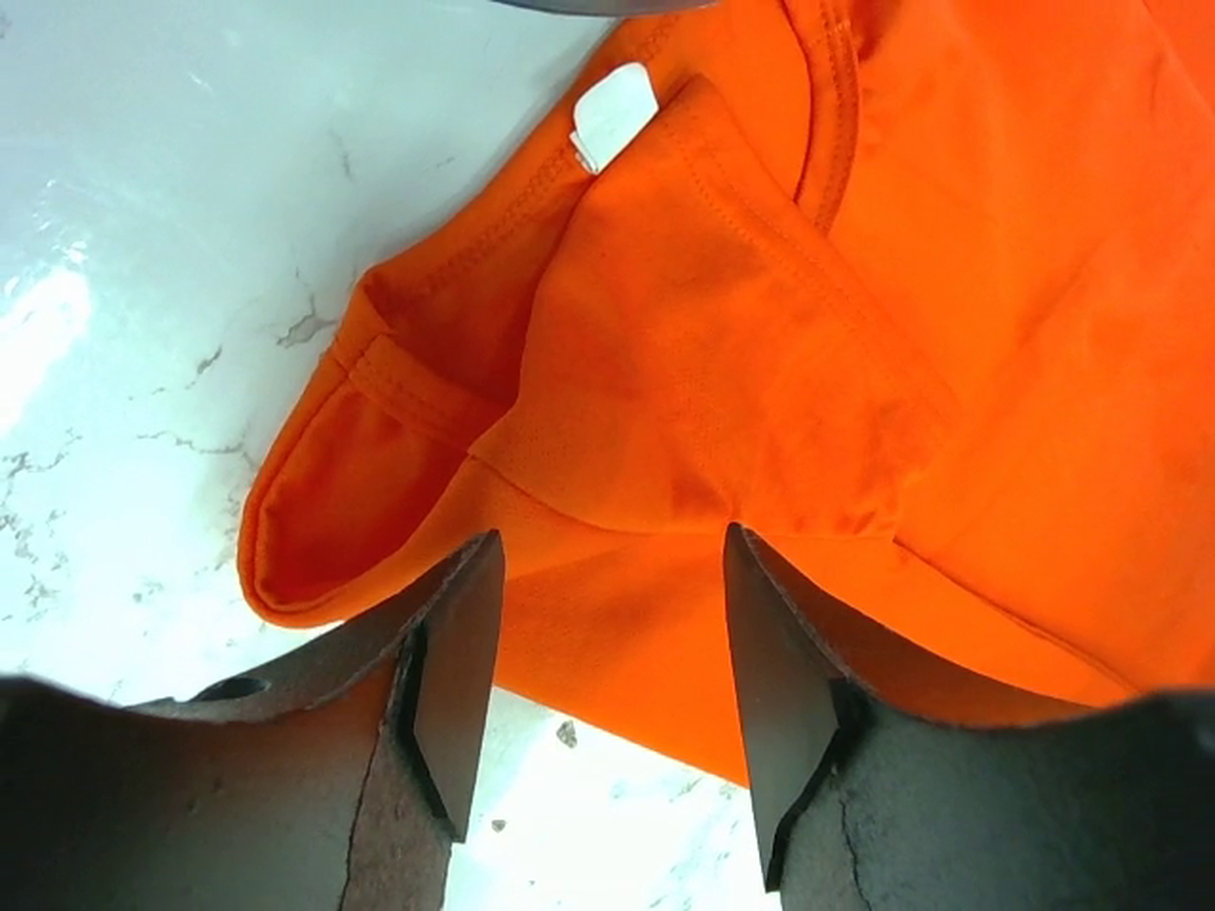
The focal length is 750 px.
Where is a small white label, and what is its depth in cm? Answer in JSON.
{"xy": [614, 112], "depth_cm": 19.0}
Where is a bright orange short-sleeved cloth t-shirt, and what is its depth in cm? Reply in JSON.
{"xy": [876, 312], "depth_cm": 24.8}
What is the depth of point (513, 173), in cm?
18.7
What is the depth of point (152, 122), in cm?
15.3
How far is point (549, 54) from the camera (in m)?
0.189
